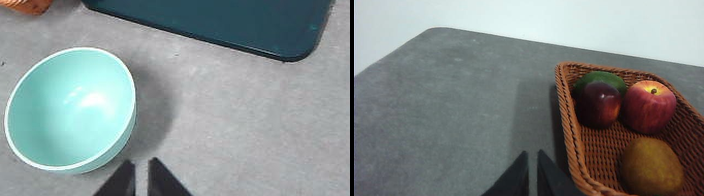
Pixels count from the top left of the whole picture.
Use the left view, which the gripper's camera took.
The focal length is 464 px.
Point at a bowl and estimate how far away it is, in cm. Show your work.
Pixel: (71, 109)
Edge pixels: (5, 110), (136, 110)
Apparent size = 136 − 5 = 131 px
Physical size ≈ 11.8 cm
Depth = focal length × physical size ÷ apparent size = 464 × 11.8 ÷ 131 = 41.8 cm
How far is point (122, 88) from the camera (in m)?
0.45
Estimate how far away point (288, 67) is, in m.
0.44
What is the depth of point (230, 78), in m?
0.45
